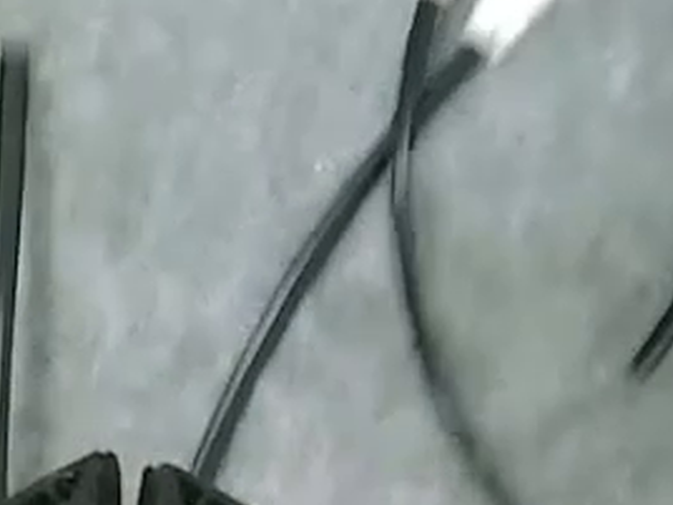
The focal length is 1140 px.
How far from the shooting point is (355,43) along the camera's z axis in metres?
0.226

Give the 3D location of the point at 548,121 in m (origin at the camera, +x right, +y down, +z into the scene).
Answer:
(0.042, -0.026, 0.236)

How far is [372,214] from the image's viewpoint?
0.763 ft

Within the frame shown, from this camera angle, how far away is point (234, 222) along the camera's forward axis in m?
0.228

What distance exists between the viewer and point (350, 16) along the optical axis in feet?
0.737

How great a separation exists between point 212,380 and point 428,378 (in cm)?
4.5

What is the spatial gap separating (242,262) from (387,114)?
4.1 centimetres

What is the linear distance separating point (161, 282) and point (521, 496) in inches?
3.54

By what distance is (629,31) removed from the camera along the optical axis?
236 mm

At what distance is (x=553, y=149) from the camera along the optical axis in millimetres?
237

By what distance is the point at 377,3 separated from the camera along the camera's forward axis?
0.225 m

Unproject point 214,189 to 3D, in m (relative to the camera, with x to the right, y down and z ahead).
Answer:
(-0.024, -0.013, 0.226)

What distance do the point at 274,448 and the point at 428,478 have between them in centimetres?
3.4

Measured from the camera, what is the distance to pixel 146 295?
22.7 centimetres
